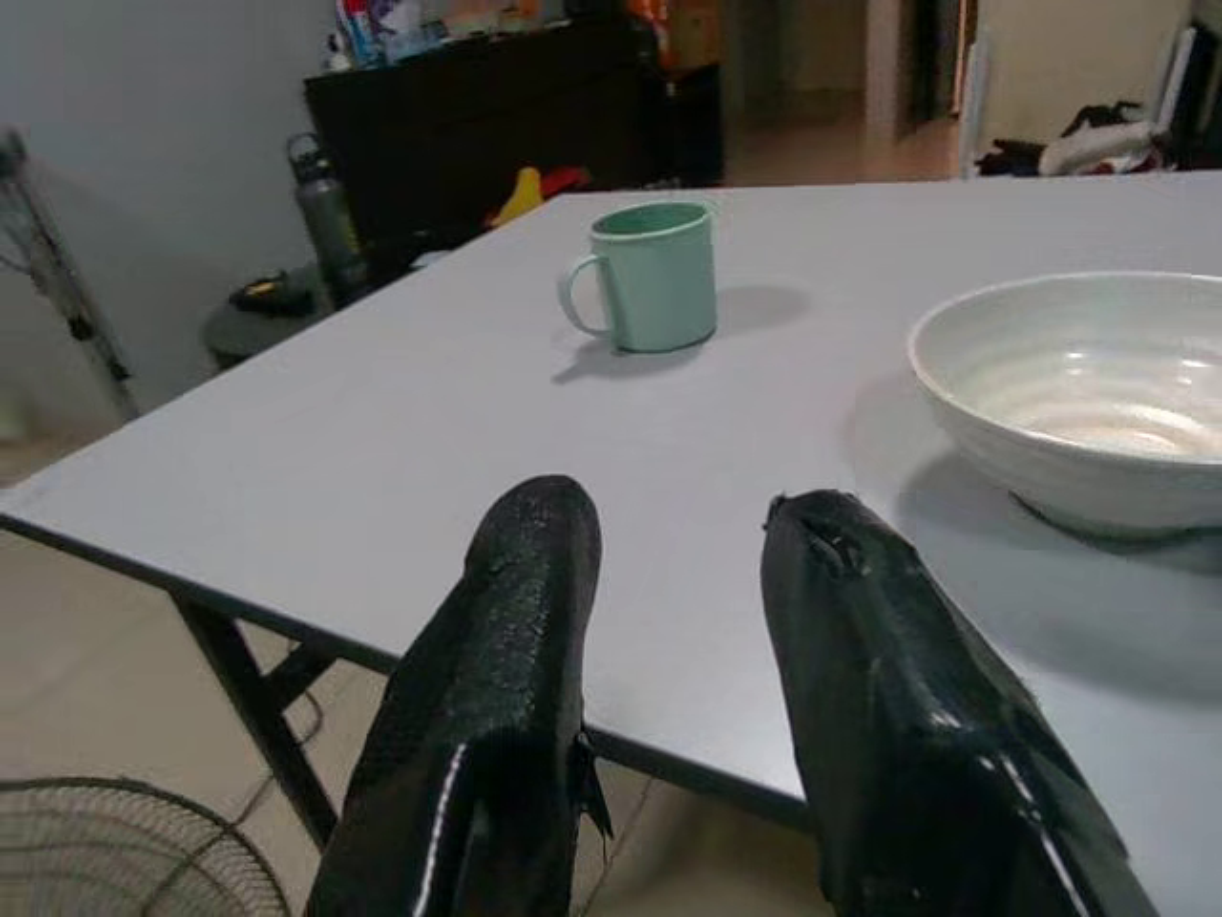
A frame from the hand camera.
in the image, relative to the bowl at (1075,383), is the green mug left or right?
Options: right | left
left
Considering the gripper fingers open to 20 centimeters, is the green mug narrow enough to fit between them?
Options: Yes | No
Yes
